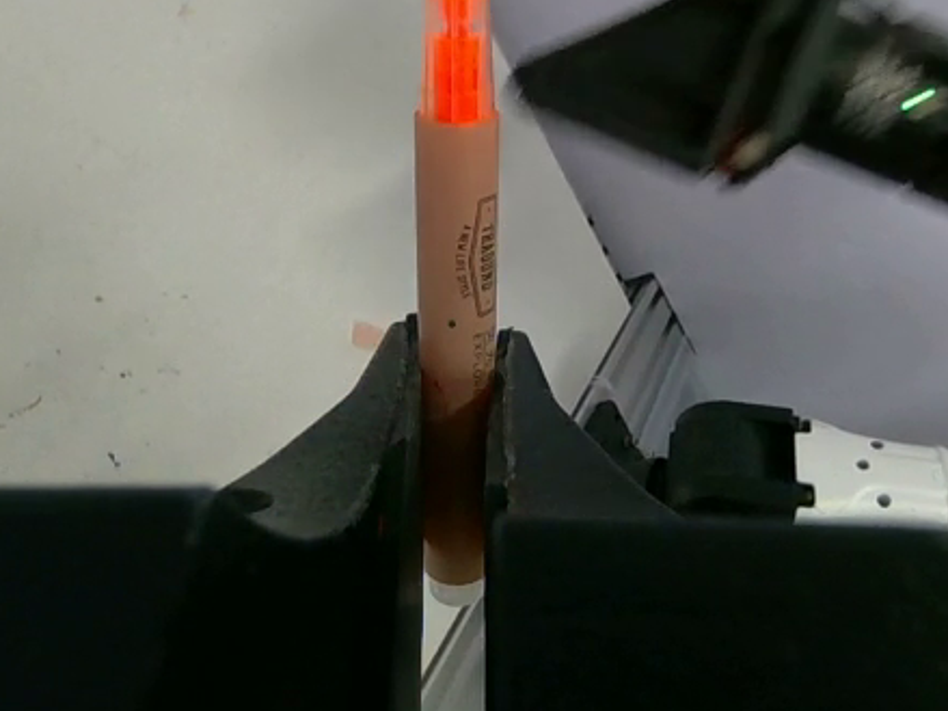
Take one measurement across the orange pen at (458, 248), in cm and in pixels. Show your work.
Actual size ≈ 1.0 cm
Edges: (417, 248), (495, 248)
Apparent size = 495 - 417 = 78 px
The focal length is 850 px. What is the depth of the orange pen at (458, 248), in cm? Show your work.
Depth = focal length · actual size / apparent size = 850 · 1.0 / 78 = 10.9 cm
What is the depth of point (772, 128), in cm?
29.6
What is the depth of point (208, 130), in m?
0.412
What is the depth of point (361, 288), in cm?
46.8
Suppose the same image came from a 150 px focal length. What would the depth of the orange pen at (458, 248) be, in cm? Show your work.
Depth = focal length · actual size / apparent size = 150 · 1.0 / 78 = 1.9 cm
